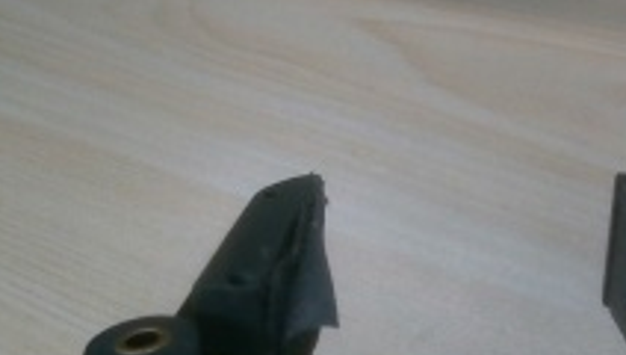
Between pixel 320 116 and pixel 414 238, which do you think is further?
pixel 320 116

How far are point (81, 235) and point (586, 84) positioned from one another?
0.489 feet

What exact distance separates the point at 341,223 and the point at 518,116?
0.184 feet

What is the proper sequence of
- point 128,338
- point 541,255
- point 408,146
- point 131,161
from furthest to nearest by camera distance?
1. point 131,161
2. point 408,146
3. point 541,255
4. point 128,338

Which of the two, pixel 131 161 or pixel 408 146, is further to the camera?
pixel 131 161

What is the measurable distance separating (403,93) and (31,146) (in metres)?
0.122

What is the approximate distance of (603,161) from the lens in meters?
0.155

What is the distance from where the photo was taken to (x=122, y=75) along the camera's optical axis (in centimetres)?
22.6

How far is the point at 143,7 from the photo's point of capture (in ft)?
0.793

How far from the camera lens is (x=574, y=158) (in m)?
0.158

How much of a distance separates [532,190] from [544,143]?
0.048 feet

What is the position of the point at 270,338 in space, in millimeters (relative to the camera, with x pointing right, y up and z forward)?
(-4, -18, 72)

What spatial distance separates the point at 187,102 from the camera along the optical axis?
8.27 inches

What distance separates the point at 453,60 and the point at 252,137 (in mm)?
63

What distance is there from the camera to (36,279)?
19.2 cm

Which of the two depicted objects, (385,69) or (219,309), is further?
(385,69)

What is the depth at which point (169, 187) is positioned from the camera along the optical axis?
19.4 cm

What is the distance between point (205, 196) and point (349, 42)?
2.55 inches

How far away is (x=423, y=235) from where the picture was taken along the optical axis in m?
0.161

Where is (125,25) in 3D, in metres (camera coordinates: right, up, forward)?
(-0.065, 0.054, 0.239)

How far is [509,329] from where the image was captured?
14.2 centimetres

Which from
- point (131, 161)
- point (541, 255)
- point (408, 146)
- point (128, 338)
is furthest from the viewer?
point (131, 161)

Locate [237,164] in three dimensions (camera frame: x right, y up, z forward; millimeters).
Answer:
(-21, 4, 191)
